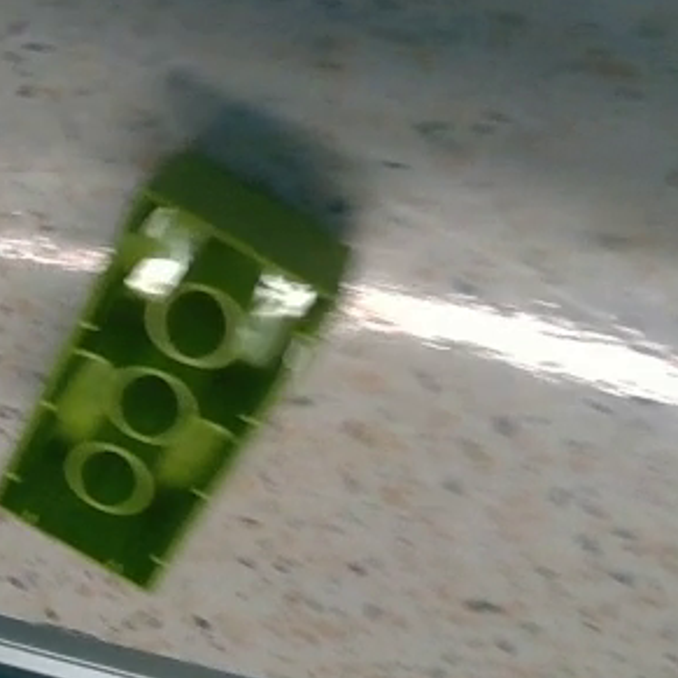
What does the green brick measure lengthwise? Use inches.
roughly 2.6 inches
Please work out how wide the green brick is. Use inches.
roughly 1.2 inches
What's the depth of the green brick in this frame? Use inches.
roughly 5.2 inches
